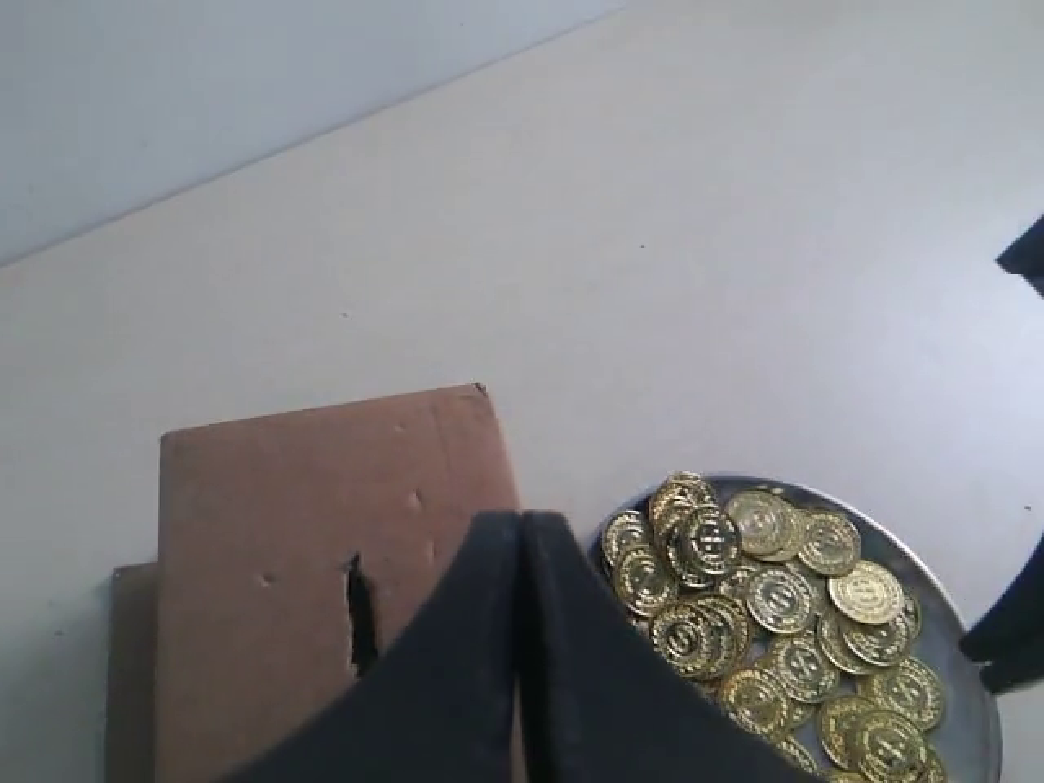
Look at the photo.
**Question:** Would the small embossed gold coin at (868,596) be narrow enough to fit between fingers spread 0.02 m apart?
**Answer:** Nope

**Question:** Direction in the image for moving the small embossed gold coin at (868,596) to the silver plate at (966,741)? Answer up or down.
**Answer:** Down

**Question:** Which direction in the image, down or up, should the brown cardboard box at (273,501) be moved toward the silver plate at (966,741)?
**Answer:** Down

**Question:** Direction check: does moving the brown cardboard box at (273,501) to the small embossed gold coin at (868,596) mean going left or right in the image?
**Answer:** Right

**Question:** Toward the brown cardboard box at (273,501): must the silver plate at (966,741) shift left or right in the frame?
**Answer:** Left

